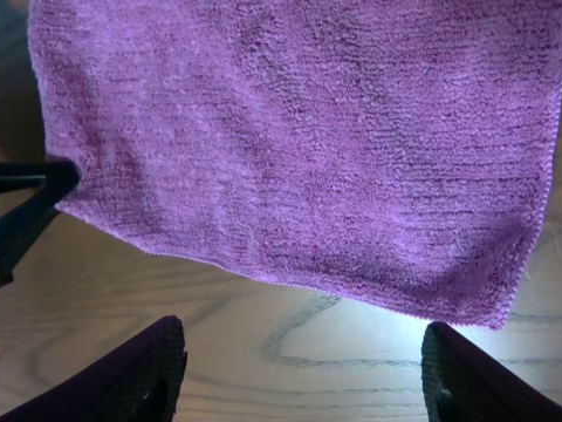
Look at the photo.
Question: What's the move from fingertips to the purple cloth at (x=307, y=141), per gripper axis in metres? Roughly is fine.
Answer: right 0.00 metres, then up 0.02 metres, then forward 0.12 metres

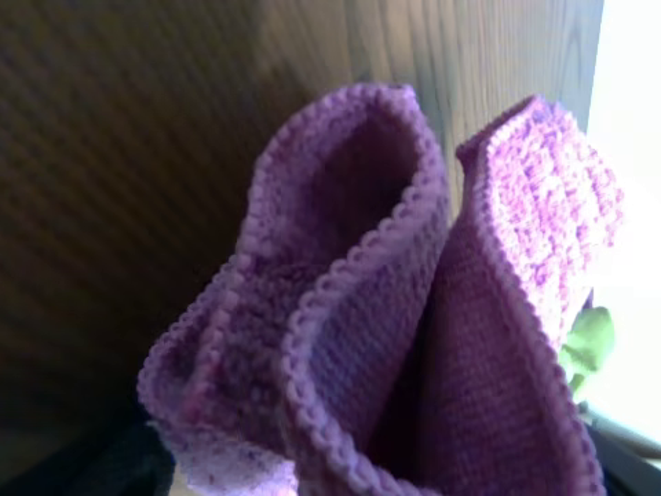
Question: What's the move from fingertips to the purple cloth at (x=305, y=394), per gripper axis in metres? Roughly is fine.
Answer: left 0.00 metres, then up 0.03 metres, then back 0.03 metres

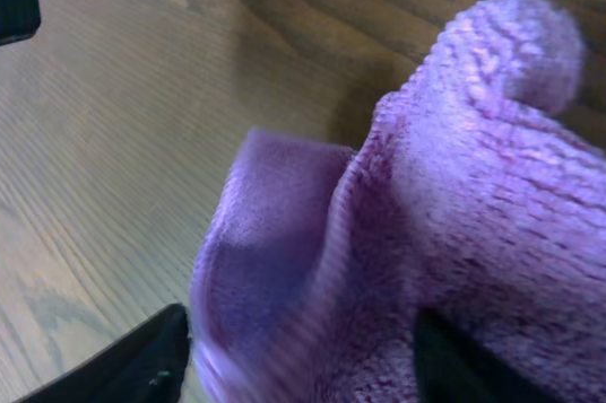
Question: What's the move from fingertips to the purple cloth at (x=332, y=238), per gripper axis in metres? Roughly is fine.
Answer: right 0.01 metres, then up 0.02 metres, then forward 0.01 metres

